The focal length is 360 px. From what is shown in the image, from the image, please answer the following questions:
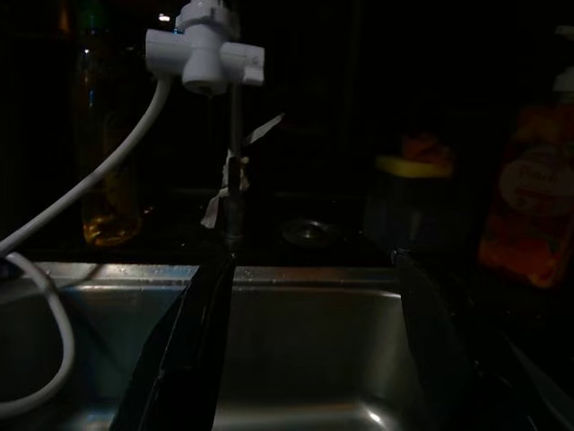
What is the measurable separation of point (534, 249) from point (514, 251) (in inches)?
0.81

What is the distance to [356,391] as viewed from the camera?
468 millimetres

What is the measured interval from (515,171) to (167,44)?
38.2 centimetres

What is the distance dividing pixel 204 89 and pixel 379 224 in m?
0.310

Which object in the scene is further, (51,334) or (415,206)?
(415,206)

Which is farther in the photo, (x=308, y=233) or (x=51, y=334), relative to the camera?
(x=308, y=233)

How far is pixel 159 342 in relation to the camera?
0.069m

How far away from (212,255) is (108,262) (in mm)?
119

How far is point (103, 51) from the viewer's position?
38.5 cm

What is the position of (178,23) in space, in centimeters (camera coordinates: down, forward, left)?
(-12.9, 25.3, 7.5)

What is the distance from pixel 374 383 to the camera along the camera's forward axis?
18.00 inches

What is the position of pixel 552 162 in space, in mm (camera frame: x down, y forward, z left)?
(-48, 380, -280)

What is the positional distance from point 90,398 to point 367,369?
340mm

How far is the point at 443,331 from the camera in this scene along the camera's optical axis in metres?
0.075

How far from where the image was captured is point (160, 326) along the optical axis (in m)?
0.075

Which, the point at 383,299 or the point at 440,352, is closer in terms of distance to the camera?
the point at 440,352

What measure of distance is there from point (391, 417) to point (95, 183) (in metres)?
0.435

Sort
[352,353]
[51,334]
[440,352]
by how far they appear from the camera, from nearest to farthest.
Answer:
[440,352] < [51,334] < [352,353]

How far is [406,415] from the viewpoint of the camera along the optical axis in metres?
0.427

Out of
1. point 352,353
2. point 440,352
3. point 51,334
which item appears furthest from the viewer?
point 352,353

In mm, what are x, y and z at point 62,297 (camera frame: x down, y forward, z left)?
(98, 396, 247)

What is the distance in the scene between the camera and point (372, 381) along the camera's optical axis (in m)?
0.458

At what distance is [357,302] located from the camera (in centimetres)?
44.0
